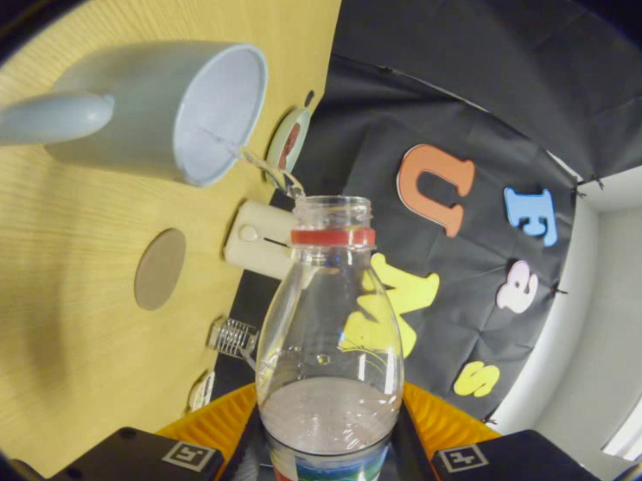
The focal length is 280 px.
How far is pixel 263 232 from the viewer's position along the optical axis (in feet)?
1.537

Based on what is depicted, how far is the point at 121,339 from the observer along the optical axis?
23.2 centimetres

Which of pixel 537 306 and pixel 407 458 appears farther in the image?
pixel 537 306

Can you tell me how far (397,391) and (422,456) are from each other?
34mm

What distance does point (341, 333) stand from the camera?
0.090m

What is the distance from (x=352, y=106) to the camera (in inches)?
33.83

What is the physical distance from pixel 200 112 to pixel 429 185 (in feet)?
3.058

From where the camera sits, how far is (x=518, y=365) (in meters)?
1.044

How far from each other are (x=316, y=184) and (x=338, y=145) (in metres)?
0.164

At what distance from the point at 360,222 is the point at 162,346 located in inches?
16.02

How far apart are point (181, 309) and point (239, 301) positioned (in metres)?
0.414

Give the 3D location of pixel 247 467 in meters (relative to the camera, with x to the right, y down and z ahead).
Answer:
(-0.028, 0.090, 0.065)

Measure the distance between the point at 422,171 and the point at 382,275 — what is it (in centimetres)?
43.2

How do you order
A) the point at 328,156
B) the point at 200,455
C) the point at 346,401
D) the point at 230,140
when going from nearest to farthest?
the point at 200,455 → the point at 346,401 → the point at 230,140 → the point at 328,156

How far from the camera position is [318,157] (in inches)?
32.95

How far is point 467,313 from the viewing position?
962 millimetres

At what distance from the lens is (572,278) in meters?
1.158

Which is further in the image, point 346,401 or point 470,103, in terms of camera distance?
point 470,103

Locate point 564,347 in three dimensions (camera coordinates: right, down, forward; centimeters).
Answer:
(158.5, 72.5, 118.3)

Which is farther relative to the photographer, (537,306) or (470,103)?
(537,306)

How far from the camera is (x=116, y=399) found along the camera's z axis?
0.222 metres

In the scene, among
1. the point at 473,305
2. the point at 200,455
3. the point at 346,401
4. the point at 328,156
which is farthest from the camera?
the point at 473,305

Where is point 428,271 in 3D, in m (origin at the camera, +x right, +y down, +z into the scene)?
(0.368, 0.116, 0.920)
